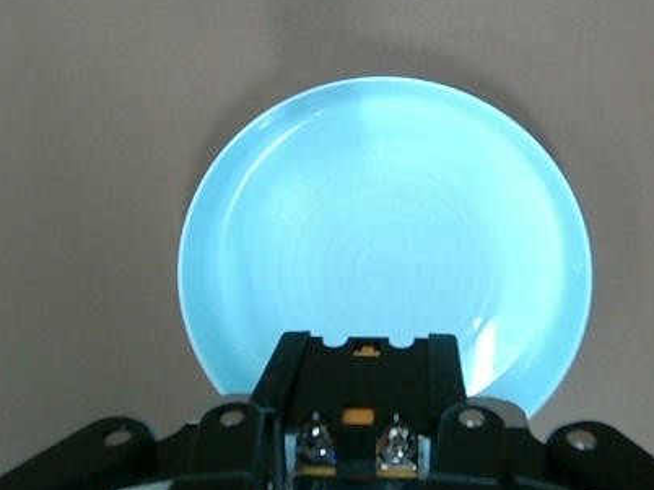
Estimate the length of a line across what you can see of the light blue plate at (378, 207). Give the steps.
Real size ≈ 18.3 cm
Edges: (184, 226), (590, 254)
Size in the image = sqrt((590 - 184)^2 + (254 - 226)^2) = 407 px
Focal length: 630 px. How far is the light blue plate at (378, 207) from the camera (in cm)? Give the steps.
Depth = focal length * real size / size in the image = 630 * 18.3 / 407 = 28.3 cm
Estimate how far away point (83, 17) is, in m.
0.284
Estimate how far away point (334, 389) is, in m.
0.131
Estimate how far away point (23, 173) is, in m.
0.295
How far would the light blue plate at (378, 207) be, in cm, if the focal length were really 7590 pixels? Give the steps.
Depth = focal length * real size / size in the image = 7590 * 18.3 / 407 = 341.3 cm
